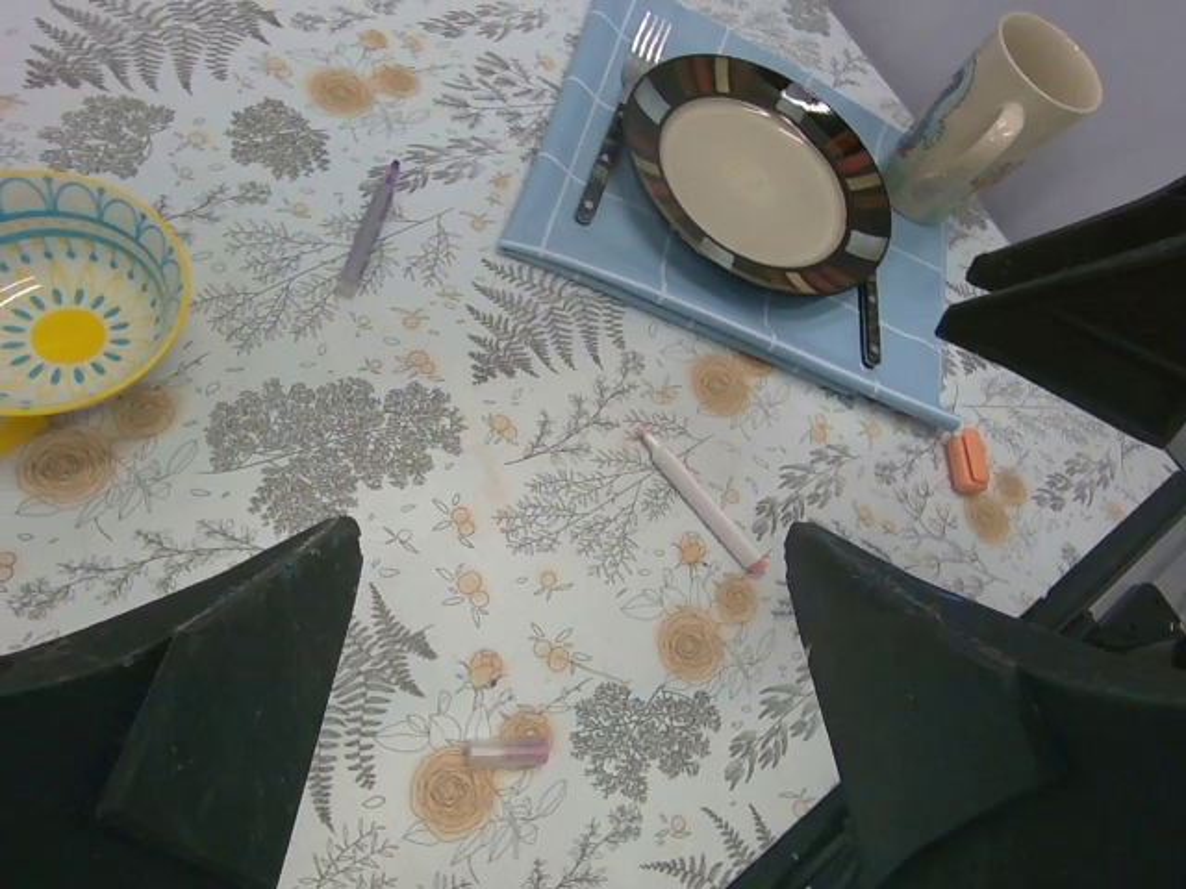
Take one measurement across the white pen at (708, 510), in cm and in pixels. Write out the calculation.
Physical span: about 11.2 cm
Endpoints: (637, 431), (763, 572)
Span in pixels = sqrt((763 - 637)^2 + (572 - 431)^2) = 189 px
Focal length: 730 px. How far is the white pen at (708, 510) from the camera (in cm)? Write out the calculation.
Distance = focal length * physical span / span in pixels = 730 * 11.2 / 189 = 43.3 cm
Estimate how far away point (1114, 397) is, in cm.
24.1
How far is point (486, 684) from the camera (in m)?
0.361
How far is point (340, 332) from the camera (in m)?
0.407
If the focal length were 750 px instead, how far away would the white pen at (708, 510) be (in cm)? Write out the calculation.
Distance = focal length * physical span / span in pixels = 750 * 11.2 / 189 = 44.4 cm
